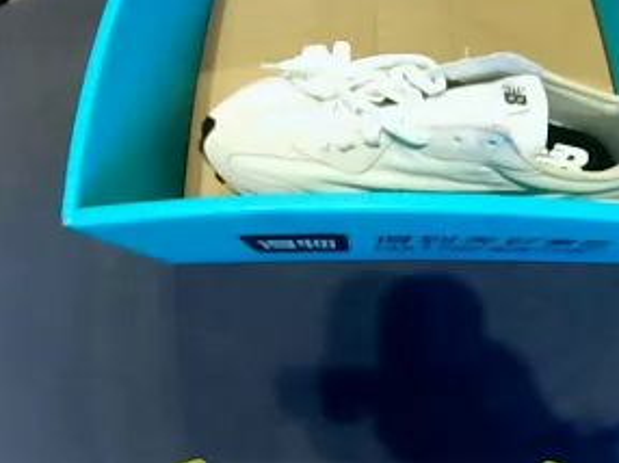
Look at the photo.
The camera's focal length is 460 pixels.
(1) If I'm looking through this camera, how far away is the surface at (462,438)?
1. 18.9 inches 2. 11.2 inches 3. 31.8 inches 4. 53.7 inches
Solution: 2.
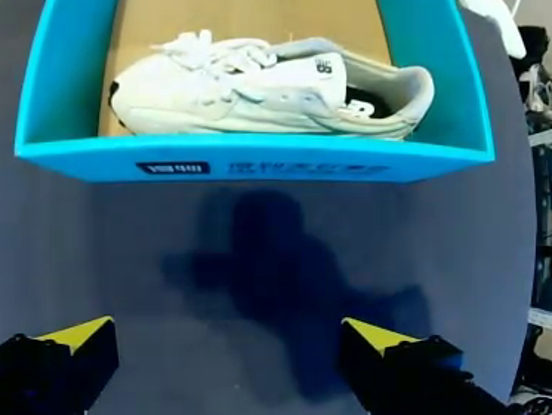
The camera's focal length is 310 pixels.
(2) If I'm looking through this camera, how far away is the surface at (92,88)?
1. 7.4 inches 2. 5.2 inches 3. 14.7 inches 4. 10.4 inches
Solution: 4.
